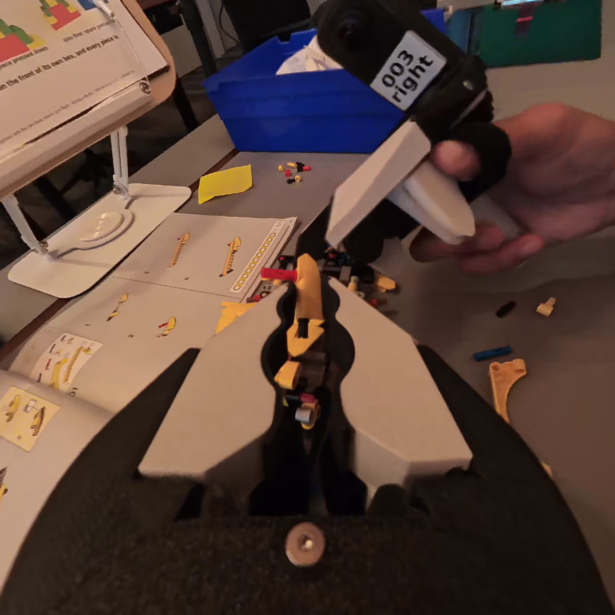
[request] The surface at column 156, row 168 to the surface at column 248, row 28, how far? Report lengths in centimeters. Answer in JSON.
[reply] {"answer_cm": 84.8}
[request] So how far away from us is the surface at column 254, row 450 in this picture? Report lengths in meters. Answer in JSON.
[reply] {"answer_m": 0.067}
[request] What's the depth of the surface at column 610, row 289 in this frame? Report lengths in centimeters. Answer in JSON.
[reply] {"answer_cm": 23.7}
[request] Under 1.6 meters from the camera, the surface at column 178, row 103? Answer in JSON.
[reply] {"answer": false}
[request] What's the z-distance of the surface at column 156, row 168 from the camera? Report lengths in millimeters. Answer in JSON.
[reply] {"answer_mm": 585}
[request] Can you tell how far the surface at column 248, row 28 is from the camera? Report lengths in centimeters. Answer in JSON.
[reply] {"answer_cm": 110.4}
